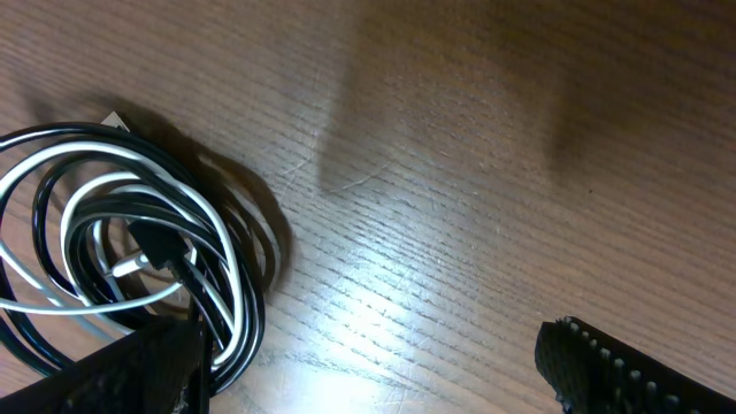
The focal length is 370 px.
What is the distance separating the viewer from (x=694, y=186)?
12.6 cm

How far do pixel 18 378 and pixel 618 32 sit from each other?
339mm

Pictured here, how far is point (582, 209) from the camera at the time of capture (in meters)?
0.14

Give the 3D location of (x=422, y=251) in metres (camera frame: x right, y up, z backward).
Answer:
(0.021, -0.017, -0.150)

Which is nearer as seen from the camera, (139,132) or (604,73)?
(604,73)

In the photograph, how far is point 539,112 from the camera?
4.94 inches

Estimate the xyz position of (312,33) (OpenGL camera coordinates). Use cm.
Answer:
(-2.0, 6.0, -12.8)

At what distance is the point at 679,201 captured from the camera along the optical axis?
0.422ft

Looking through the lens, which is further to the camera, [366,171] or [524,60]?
[366,171]

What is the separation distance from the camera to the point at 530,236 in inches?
5.54

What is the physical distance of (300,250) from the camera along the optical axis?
0.16 meters

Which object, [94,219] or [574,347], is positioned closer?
[574,347]

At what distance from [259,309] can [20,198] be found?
0.13 meters

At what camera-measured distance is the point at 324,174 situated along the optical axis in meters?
0.14

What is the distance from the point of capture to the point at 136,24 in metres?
0.14

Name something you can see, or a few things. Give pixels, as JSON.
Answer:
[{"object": "cables", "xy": [116, 259]}]

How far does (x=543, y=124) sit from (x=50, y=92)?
191 mm

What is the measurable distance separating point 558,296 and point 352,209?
89mm
